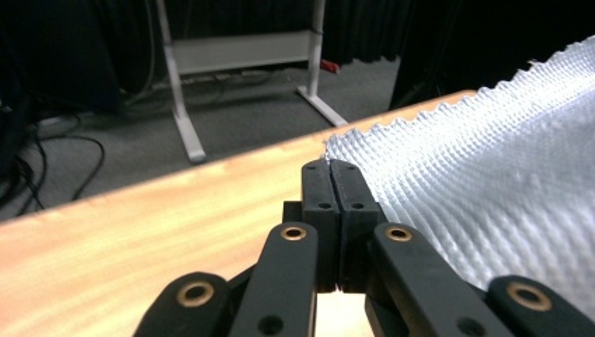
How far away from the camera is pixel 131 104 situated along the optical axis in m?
1.610

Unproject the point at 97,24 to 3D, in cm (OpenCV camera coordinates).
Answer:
(-70.6, -50.9, 106.5)

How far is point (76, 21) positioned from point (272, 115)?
2.909ft

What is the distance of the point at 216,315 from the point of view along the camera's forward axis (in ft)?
0.177

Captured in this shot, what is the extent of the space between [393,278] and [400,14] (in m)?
2.488

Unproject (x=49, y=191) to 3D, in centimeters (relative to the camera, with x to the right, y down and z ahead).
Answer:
(-91.6, 8.4, 111.6)

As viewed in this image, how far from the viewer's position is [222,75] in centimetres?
188.9

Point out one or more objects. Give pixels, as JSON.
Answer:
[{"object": "cloth", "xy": [490, 190]}]

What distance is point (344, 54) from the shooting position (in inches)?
85.15

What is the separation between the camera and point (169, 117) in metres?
1.546

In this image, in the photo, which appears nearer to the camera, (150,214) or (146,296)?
(146,296)

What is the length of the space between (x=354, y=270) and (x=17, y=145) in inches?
61.15

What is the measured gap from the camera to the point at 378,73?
217.5 cm

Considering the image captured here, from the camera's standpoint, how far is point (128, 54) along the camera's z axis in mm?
1537

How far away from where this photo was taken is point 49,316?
21.0 cm

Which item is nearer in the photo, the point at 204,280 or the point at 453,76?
the point at 204,280

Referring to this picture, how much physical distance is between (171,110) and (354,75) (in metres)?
1.222

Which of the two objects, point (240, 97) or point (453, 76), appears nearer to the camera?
point (453, 76)
